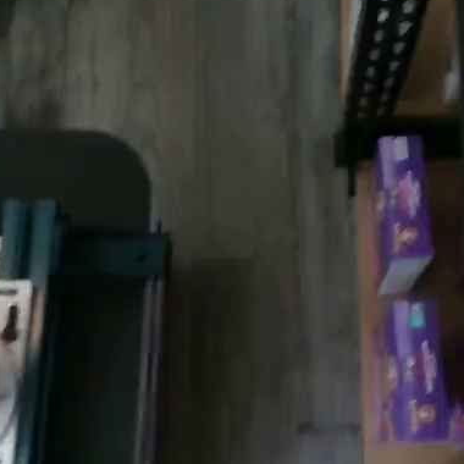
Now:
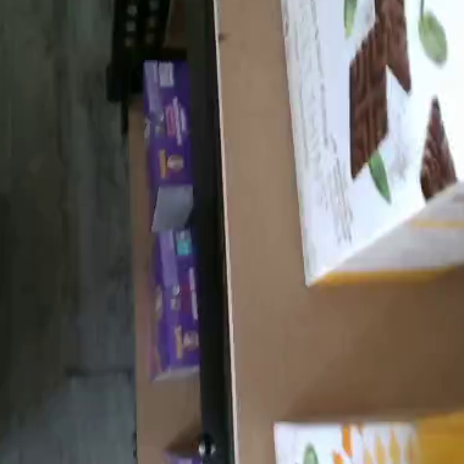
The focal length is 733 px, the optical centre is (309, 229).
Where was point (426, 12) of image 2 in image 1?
out of view
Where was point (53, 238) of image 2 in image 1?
[286, 298]
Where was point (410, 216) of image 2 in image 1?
out of view
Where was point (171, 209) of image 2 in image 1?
[400, 277]
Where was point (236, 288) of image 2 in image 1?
out of view
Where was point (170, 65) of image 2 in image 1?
[404, 139]
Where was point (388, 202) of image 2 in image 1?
out of view
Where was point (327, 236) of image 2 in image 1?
out of view
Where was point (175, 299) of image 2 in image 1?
[409, 371]
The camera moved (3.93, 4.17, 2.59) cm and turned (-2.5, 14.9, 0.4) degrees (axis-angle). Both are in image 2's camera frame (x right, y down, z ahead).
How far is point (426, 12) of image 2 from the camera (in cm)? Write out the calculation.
Match in image 1: out of view, so can't triangulate
Depth ≈ 17.3 cm
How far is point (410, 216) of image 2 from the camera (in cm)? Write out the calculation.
Match in image 1: out of view, so can't triangulate
Depth ≈ 19.0 cm
